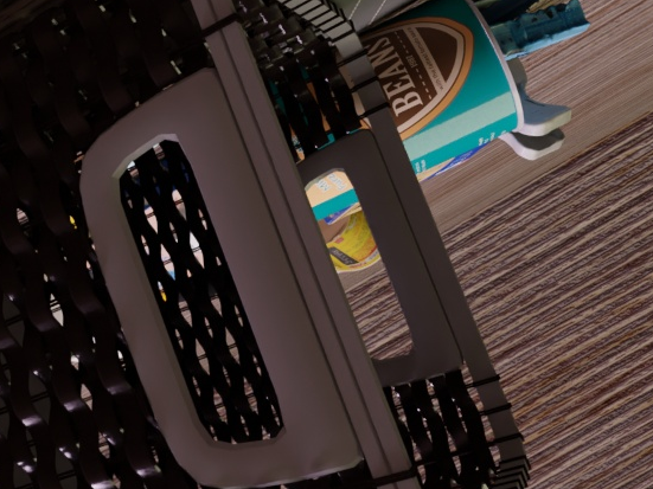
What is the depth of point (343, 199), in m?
1.08
